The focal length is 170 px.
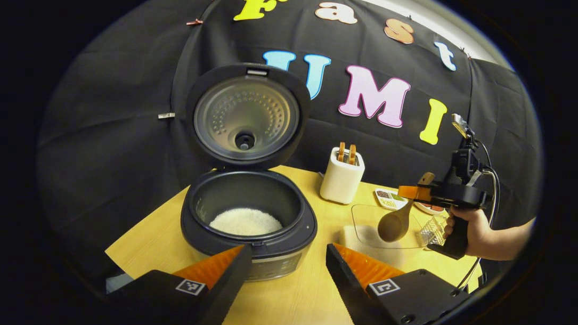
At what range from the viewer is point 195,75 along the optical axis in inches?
27.97

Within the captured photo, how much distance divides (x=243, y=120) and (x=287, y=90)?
0.106 meters

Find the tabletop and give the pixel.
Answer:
[289, 305]

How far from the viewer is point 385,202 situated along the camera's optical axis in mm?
577

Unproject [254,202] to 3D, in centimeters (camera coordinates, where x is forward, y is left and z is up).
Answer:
(38.9, 8.3, -10.7)

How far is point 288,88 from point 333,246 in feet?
0.870

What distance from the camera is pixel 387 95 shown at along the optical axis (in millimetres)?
671

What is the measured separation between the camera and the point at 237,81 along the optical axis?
9.42 inches

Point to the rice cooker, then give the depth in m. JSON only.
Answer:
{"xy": [248, 225], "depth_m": 0.336}

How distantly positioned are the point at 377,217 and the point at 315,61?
0.792m

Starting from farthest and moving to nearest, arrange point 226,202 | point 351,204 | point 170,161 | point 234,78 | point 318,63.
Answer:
point 170,161 → point 318,63 → point 351,204 → point 226,202 → point 234,78

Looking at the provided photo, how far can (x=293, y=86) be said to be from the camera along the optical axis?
26.0 centimetres

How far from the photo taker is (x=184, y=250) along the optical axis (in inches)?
10.78

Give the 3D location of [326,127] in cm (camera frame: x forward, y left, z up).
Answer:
(75.6, -17.1, 18.6)

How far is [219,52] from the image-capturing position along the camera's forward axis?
2.191ft

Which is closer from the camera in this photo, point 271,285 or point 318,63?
point 271,285

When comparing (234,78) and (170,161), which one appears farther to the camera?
(170,161)

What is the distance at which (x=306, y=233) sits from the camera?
23.4 cm

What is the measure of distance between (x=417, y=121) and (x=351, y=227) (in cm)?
73.1
